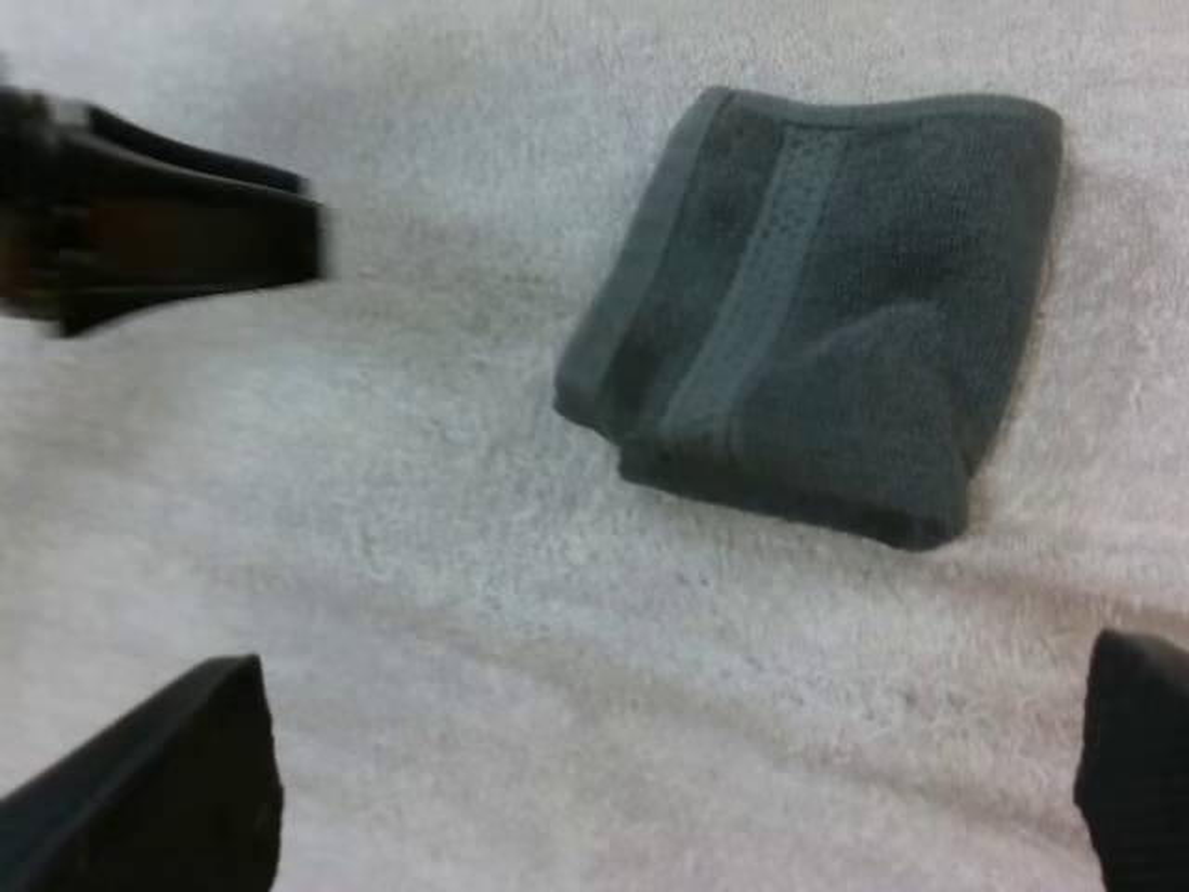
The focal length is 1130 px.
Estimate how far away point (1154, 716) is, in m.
0.09
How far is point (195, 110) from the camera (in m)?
0.58
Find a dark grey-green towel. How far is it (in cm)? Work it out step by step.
Pixel: (794, 348)
Edge pixels: (754, 509), (850, 108)
Span in pixels = sqrt((850 - 754)**2 + (509 - 108)**2) = 412 px
True span ~ 15.5 cm
Depth = focal length * true span / span in pixels = 1130 * 15.5 / 412 = 42.5 cm
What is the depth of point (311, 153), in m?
0.54
